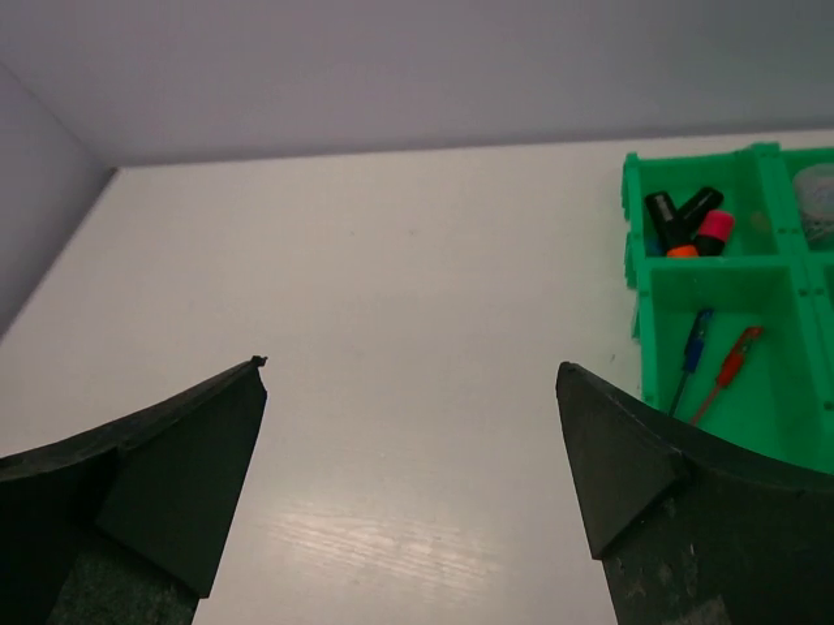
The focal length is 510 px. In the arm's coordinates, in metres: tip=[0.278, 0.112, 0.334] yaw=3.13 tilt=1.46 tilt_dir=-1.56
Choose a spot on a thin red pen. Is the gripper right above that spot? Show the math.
Thin red pen: pixel (733, 366)
Where the gripper would land: (529, 548)
Offset right in the image: about 0.186 m
Offset up in the image: about 0.130 m
Image right, in the arm's axes = (cos(yaw), sin(yaw)) = (cos(3.13), sin(3.13)) = (-1.000, 0.012)
Image up, in the arm's axes = (-sin(yaw), cos(yaw)) = (-0.012, -1.000)
Move = offset right * image right + offset up * image up = 0.186 * (-1.000, 0.012) + 0.130 * (-0.012, -1.000) = (-0.188, -0.128) m
New position = tip + move = (0.278, 0.112) + (-0.188, -0.128) = (0.090, -0.016) m
Length of the move = sqrt((-0.188)^2 + (-0.128)^2) = 0.227 m
Lined up (within 0.02 m)? 0.227 >= 0.02, so no
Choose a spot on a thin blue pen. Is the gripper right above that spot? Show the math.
Thin blue pen: pixel (693, 349)
Where the gripper would land: (529, 548)
Offset right in the image: about 0.160 m
Offset up in the image: about 0.151 m
Image right, in the arm's axes = (cos(yaw), sin(yaw)) = (cos(3.13), sin(3.13)) = (-1.000, 0.012)
Image up, in the arm's axes = (-sin(yaw), cos(yaw)) = (-0.012, -1.000)
Move = offset right * image right + offset up * image up = 0.160 * (-1.000, 0.012) + 0.151 * (-0.012, -1.000) = (-0.162, -0.149) m
New position = tip + move = (0.278, 0.112) + (-0.162, -0.149) = (0.116, -0.037) m
Length of the move = sqrt((-0.162)^2 + (-0.149)^2) = 0.220 m
Lined up (within 0.02 m)? 0.220 >= 0.02, so no
